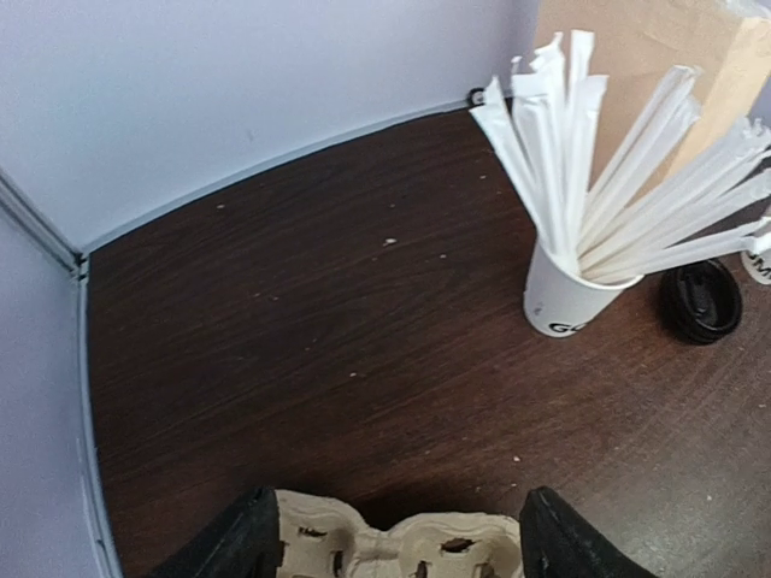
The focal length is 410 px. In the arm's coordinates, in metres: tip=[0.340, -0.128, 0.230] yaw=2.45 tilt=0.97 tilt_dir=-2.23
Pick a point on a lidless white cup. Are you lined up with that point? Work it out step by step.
Lidless white cup: pixel (563, 301)
Spot straight below the gripper: (413, 517)
Gap right in the image: about 0.114 m
Gap up in the image: about 0.143 m
Image right, in the arm's axes = (cos(yaw), sin(yaw)) = (cos(2.45), sin(2.45)) = (-0.770, 0.638)
Image up, in the arm's axes = (-sin(yaw), cos(yaw)) = (-0.638, -0.770)
Move = gap right * image right + gap up * image up = 0.114 * (-0.770, 0.638) + 0.143 * (-0.638, -0.770) = (-0.179, -0.037) m
New position = tip + move = (0.340, -0.128) + (-0.179, -0.037) = (0.161, -0.165) m
Distance to move = sqrt((-0.179)^2 + (-0.037)^2) = 0.183 m
Lined up (within 0.02 m)? 0.183 >= 0.02, so no
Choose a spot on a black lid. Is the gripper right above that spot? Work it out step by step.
Black lid: pixel (700, 304)
Spot straight below the gripper: (413, 517)
Gap right in the image: about 0.285 m
Gap up in the image: about 0.162 m
Image right, in the arm's axes = (cos(yaw), sin(yaw)) = (cos(2.45), sin(2.45)) = (-0.770, 0.638)
Image up, in the arm's axes = (-sin(yaw), cos(yaw)) = (-0.638, -0.770)
Move = gap right * image right + gap up * image up = 0.285 * (-0.770, 0.638) + 0.162 * (-0.638, -0.770) = (-0.323, 0.057) m
New position = tip + move = (0.340, -0.128) + (-0.323, 0.057) = (0.017, -0.071) m
Distance to move = sqrt((-0.323)^2 + 0.057^2) = 0.328 m
Lined up (within 0.02 m)? 0.328 >= 0.02, so no
